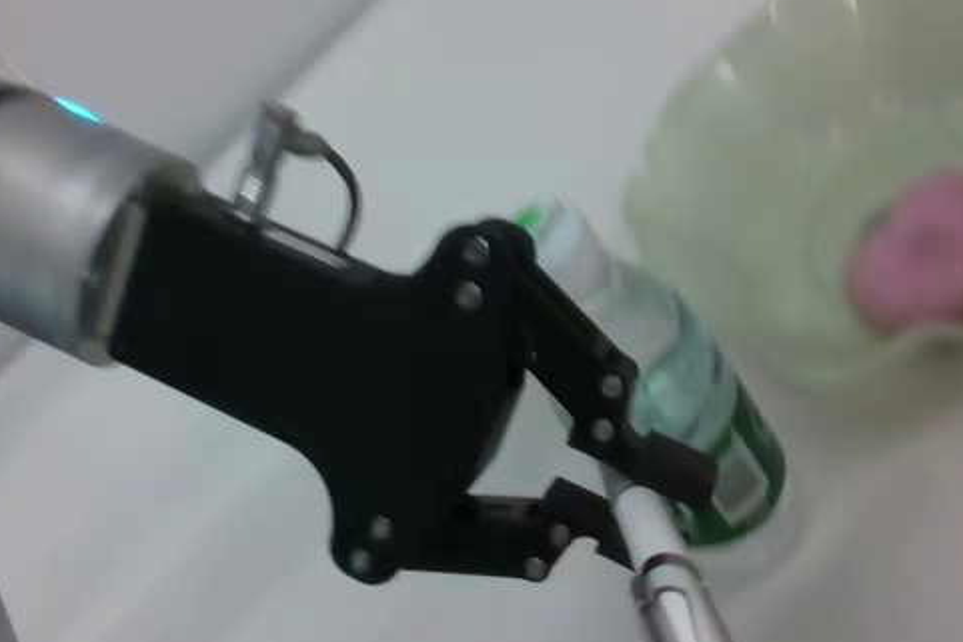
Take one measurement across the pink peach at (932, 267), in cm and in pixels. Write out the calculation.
True span ≈ 5.7 cm
Endpoints: (912, 184), (948, 328)
Span in pixels = √((948 - 912)² + (328 - 184)²) = 148 px
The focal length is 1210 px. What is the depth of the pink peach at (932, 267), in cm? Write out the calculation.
Distance = focal length × true span / span in pixels = 1210 × 5.7 / 148 = 46.6 cm
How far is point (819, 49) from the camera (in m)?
0.557
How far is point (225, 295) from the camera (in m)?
0.264
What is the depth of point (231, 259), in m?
0.261
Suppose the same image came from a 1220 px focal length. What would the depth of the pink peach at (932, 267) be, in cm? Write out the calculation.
Distance = focal length × true span / span in pixels = 1220 × 5.7 / 148 = 47.0 cm
